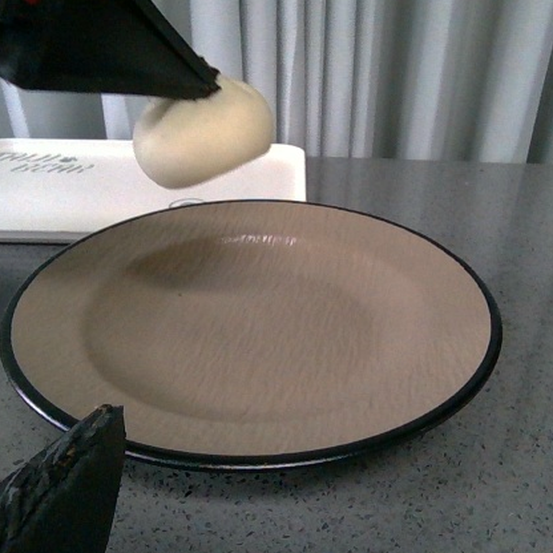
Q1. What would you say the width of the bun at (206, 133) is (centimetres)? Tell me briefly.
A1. Around 3.4 cm across.

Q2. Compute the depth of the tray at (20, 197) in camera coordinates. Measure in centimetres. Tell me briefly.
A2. Estimated at 49.5 cm.

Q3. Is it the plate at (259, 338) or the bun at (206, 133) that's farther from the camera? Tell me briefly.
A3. The plate is deeper.

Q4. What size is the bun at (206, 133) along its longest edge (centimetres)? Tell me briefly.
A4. close to 6.4 cm

